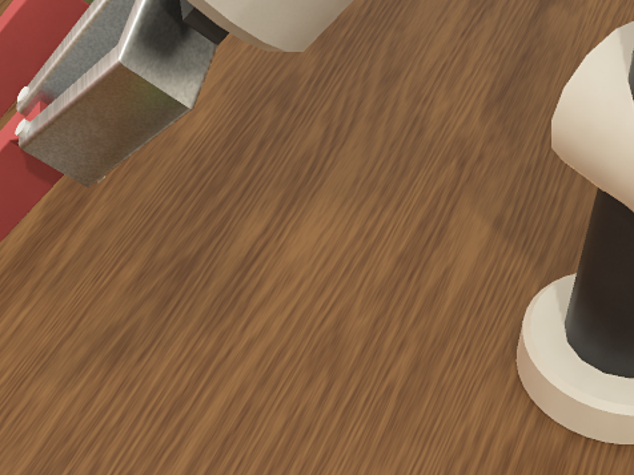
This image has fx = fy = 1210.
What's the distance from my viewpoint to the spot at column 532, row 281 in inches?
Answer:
31.8 inches
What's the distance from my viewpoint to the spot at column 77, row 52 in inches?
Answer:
11.8 inches
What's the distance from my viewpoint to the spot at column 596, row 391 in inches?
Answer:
27.4 inches
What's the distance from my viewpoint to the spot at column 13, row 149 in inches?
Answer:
12.2 inches
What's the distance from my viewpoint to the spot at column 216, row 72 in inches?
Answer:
38.3 inches
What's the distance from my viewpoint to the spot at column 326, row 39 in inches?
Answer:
39.7 inches
